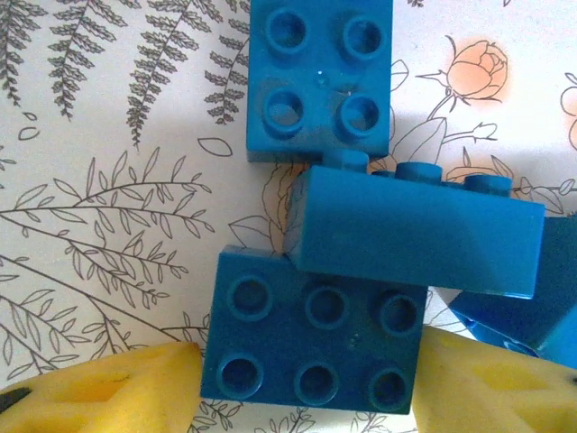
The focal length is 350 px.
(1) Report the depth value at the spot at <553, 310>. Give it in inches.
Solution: 3.1
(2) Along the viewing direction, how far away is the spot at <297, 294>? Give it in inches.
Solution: 2.9
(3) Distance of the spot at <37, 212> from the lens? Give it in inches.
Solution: 3.5
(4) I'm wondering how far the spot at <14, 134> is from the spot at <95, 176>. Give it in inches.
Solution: 0.9
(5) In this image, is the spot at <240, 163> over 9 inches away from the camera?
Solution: nope
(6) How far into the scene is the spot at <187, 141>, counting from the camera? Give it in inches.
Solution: 3.6
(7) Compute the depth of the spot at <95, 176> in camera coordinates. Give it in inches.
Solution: 3.5
